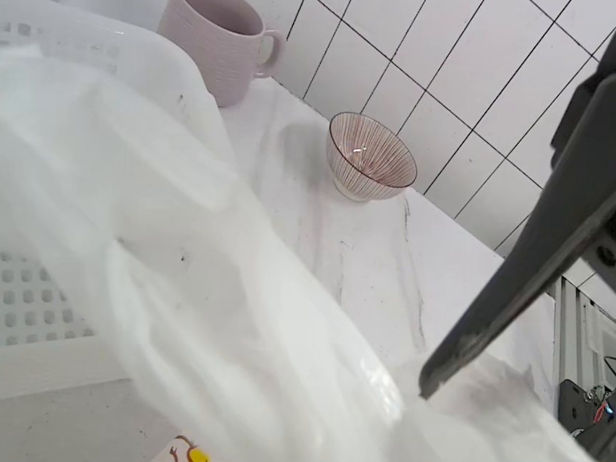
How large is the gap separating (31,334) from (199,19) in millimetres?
310

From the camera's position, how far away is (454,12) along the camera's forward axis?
58.8cm

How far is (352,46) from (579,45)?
11.59 inches

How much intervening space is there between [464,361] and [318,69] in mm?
654

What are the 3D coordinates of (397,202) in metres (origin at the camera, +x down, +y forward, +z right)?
(-0.035, 0.619, 0.119)

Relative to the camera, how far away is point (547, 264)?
9.8cm

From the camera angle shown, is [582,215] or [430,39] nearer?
[582,215]

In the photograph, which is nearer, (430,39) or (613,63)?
(613,63)

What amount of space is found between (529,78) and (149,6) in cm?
46.6

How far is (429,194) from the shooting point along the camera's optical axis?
719 millimetres

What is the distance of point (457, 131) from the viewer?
0.65 meters

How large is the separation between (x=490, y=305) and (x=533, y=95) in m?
0.57

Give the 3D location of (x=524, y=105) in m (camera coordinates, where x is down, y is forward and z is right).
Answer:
(-0.154, 0.596, 0.284)

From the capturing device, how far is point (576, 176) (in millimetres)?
97

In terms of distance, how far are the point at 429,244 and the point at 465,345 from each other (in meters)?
0.50

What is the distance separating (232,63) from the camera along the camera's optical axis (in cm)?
54.5

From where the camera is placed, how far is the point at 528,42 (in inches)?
22.05

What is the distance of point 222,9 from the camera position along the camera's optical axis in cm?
58.1

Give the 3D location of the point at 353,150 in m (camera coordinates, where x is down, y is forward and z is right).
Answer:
(-0.091, 0.596, 0.061)

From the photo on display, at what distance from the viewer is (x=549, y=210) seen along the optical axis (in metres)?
0.10
